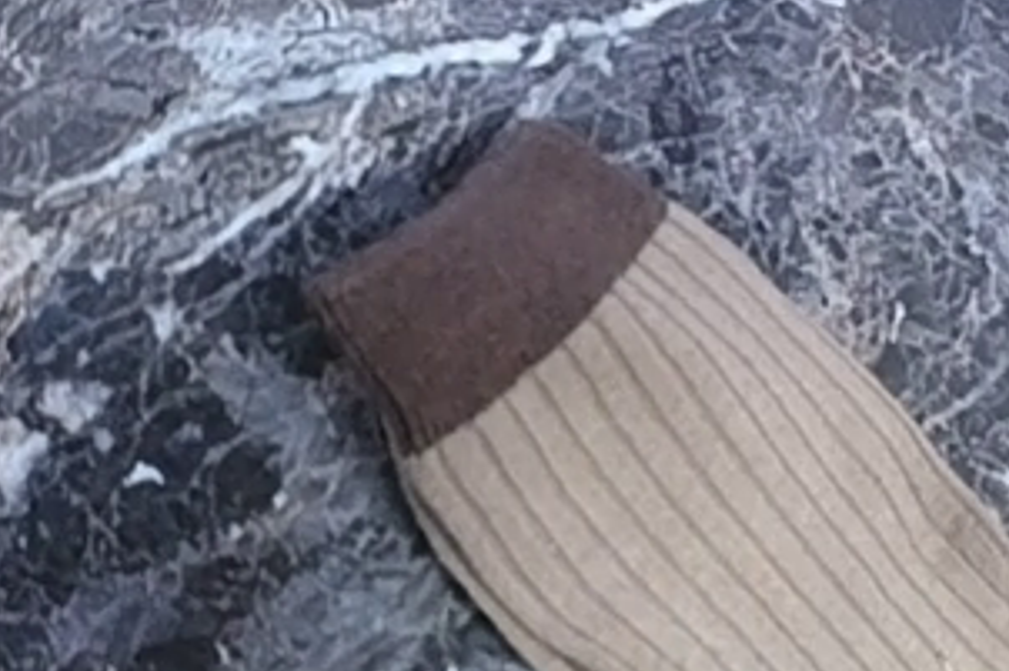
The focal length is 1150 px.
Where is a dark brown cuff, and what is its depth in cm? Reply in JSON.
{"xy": [452, 305], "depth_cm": 17.2}
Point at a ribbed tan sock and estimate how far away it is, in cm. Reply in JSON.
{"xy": [696, 515], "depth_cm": 18.1}
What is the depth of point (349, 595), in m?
0.17
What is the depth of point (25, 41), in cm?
19.5
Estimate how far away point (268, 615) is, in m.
0.17
